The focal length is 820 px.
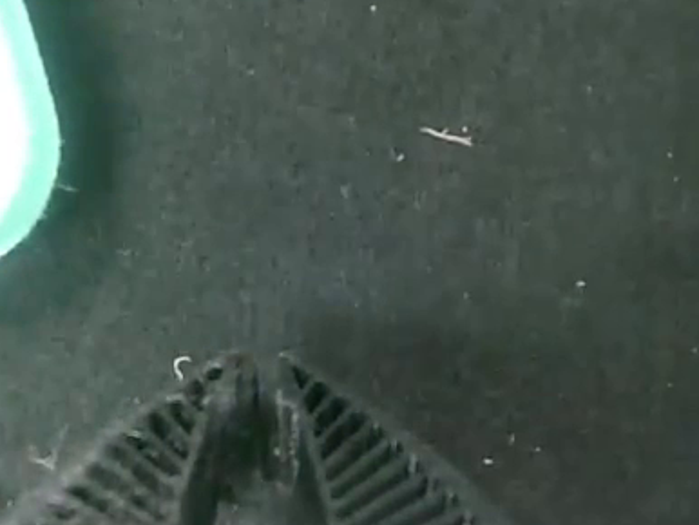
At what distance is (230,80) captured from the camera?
0.143 metres

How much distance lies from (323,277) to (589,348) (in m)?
0.046

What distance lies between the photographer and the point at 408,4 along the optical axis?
0.145m

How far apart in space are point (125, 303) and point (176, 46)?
4.6cm

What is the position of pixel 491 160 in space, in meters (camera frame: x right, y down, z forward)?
(0.024, -0.018, 0.143)

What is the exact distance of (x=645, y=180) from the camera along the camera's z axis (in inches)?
5.64

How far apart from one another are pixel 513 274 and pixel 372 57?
45mm

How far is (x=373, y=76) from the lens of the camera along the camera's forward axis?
14.3cm

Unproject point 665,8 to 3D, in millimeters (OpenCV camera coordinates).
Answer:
(55, -44, 146)

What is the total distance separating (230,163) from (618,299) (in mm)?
70

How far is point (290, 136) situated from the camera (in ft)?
0.467

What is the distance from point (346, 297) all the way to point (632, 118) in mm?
58

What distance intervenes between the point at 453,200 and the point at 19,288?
7.6 cm

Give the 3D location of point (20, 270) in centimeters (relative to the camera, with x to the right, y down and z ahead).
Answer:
(-5.6, 0.1, 13.9)

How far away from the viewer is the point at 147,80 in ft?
0.469

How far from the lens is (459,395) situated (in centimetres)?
13.9

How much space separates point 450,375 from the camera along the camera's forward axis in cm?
14.0

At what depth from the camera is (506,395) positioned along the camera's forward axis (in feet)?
0.458
